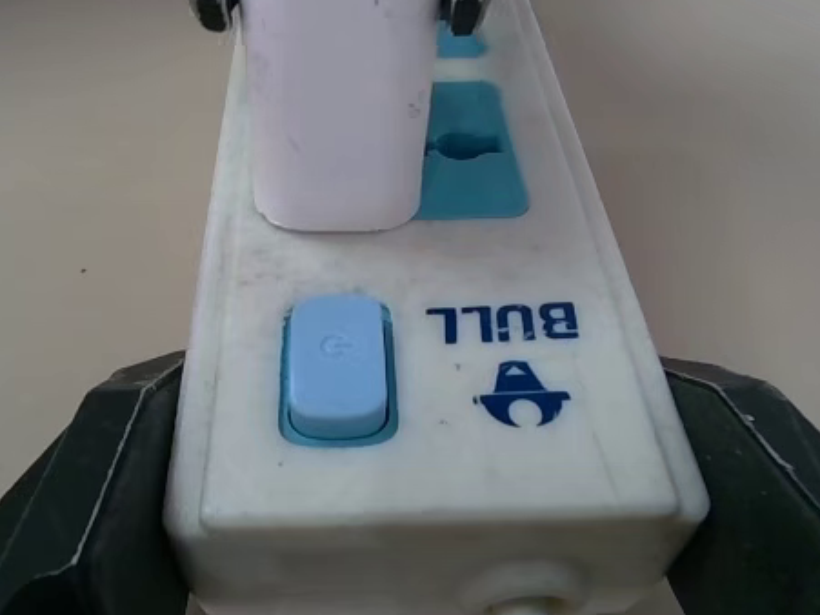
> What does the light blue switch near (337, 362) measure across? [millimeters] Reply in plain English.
Edge to edge, the light blue switch near (337, 362) spans 11 millimeters.
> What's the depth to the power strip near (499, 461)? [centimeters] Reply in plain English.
The camera sees the power strip near (499, 461) at a depth of 7.4 centimeters.
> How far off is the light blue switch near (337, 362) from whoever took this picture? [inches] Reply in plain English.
Measured from the camera, the light blue switch near (337, 362) is 3.1 inches away.
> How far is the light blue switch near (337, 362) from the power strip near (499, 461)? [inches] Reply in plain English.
From the light blue switch near (337, 362) to the power strip near (499, 461) it is 0.8 inches.
